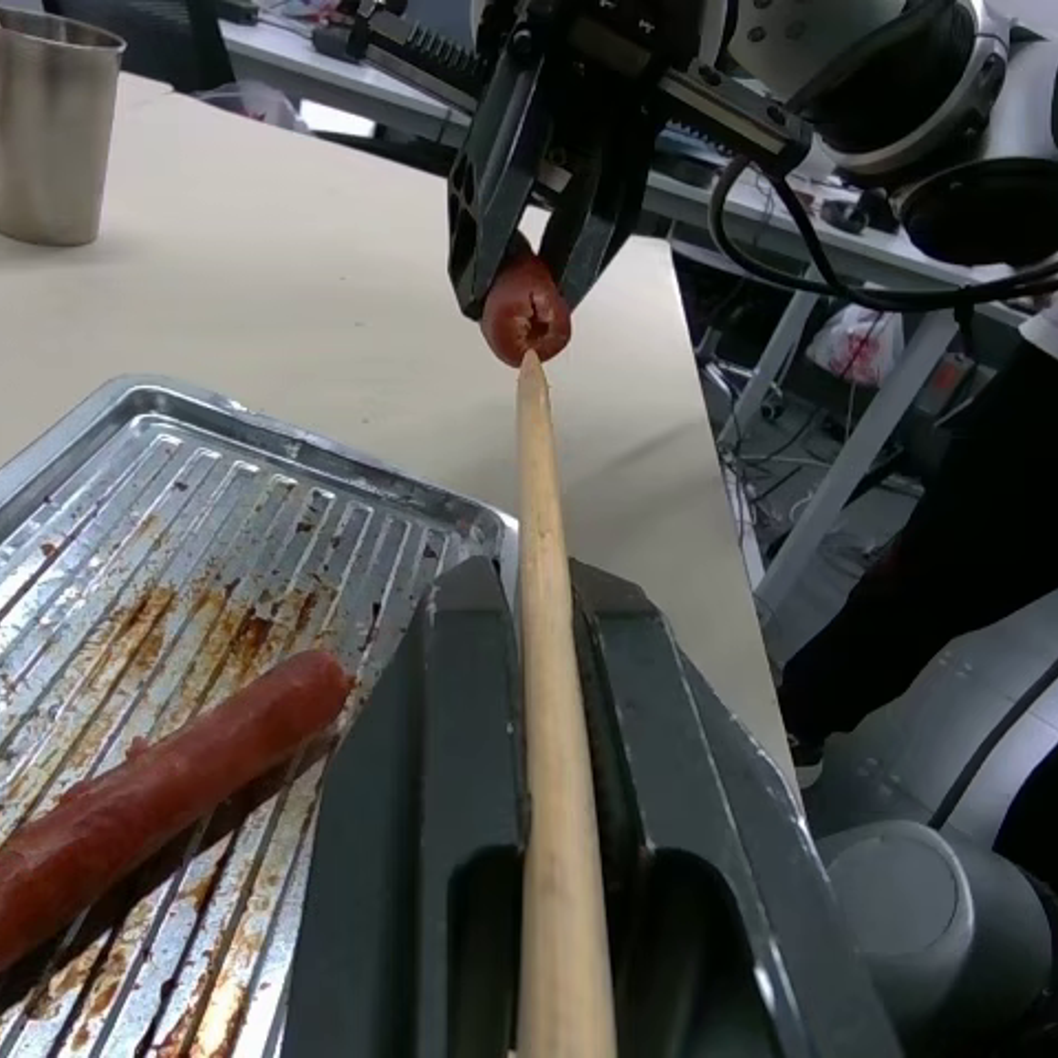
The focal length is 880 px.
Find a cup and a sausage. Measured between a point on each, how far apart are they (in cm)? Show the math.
Cup: pixel (47, 71), depth ≈ 35.8 cm
Sausage: pixel (111, 821), depth ≈ 15.2 cm
Gap across the image ≈ 26.7 cm
Depth gap = 35.8 − 15.2 = 20.6 cm
Distance = √(gap across the image² + depth gap²) = √(26.7² + 20.6²) = 33.7 cm
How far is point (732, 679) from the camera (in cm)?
26.5
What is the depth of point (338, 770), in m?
0.07
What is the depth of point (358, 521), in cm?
27.4
